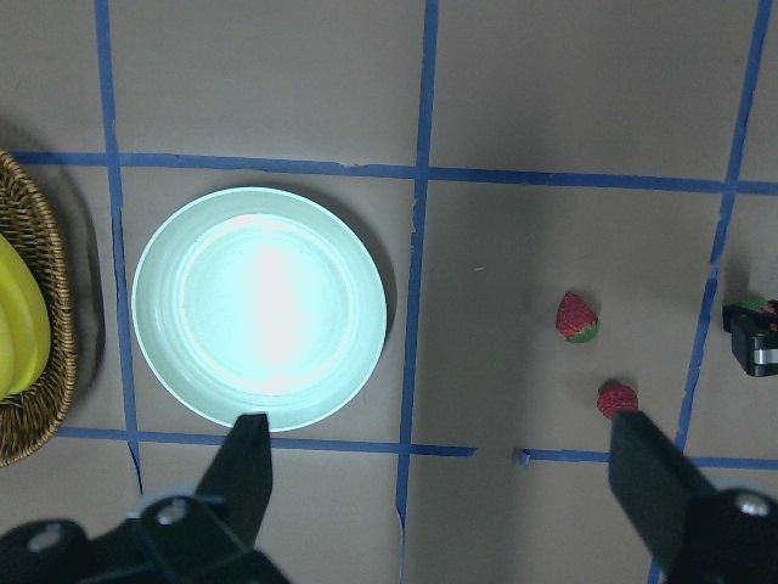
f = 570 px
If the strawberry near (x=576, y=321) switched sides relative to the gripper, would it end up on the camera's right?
no
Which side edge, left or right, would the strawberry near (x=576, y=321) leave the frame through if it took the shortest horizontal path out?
right
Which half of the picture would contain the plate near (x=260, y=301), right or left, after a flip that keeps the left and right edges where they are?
left
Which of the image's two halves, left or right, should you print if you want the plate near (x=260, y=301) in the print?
left
